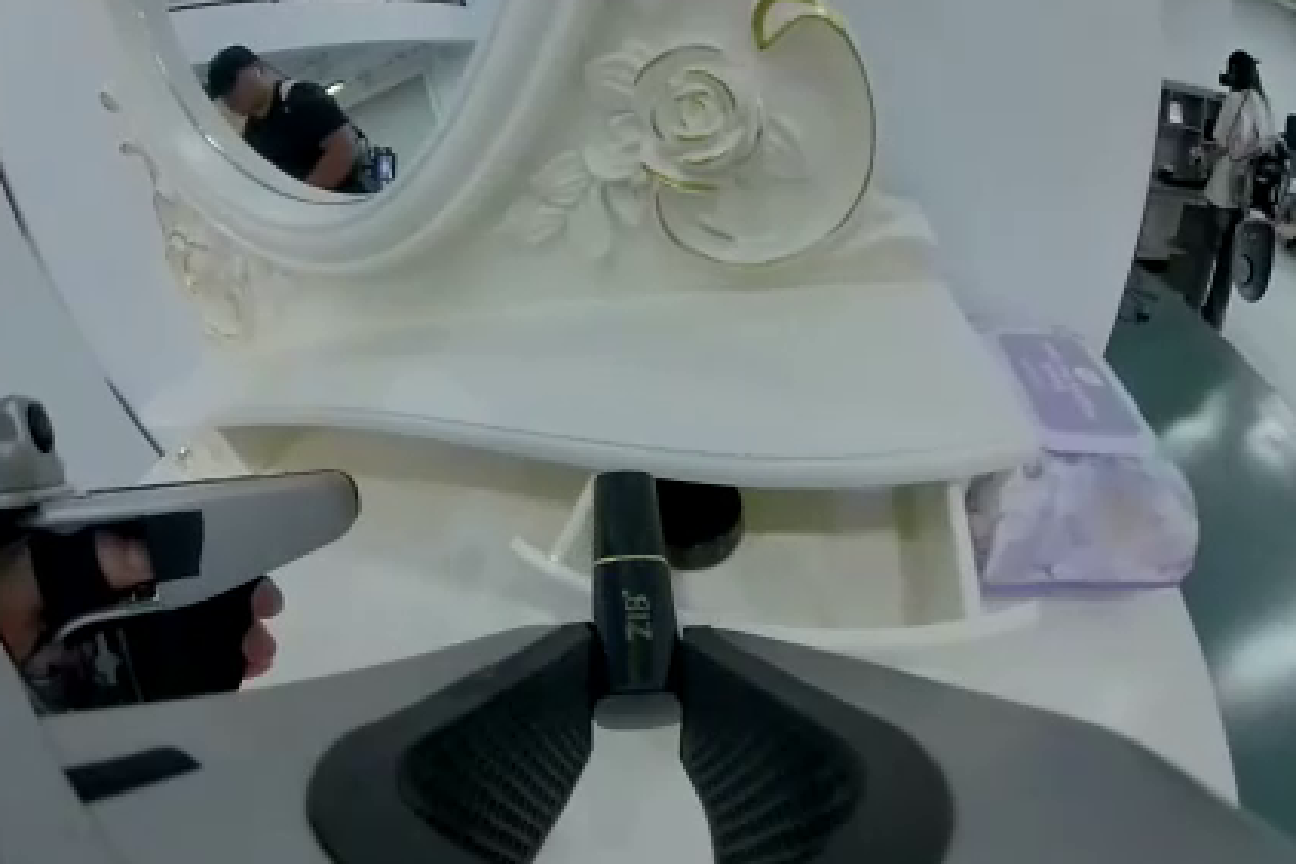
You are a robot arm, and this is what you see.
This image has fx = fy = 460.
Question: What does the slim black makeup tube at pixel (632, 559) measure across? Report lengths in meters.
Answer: 0.020 m

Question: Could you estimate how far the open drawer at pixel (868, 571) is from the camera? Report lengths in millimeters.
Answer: 185 mm

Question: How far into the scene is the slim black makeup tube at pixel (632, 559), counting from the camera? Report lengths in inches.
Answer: 4.6 in

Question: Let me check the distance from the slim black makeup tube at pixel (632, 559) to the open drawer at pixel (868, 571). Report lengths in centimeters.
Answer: 12.8 cm

